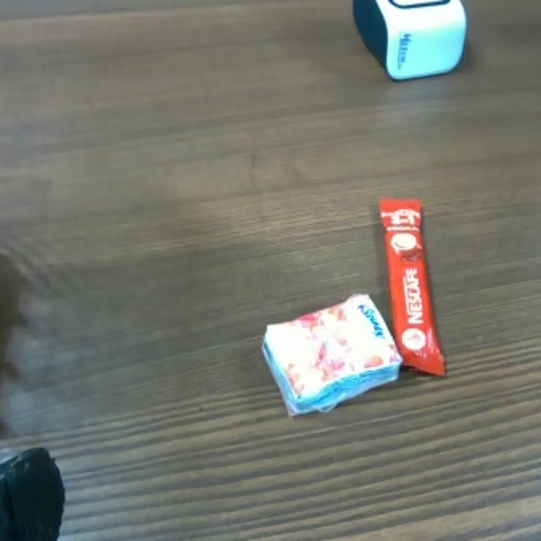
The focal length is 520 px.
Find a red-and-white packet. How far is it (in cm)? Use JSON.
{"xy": [401, 210], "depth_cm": 40.7}
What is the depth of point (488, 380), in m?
0.332
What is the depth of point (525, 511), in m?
0.285
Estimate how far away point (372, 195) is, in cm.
43.0
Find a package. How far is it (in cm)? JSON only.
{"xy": [329, 351], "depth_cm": 30.4}
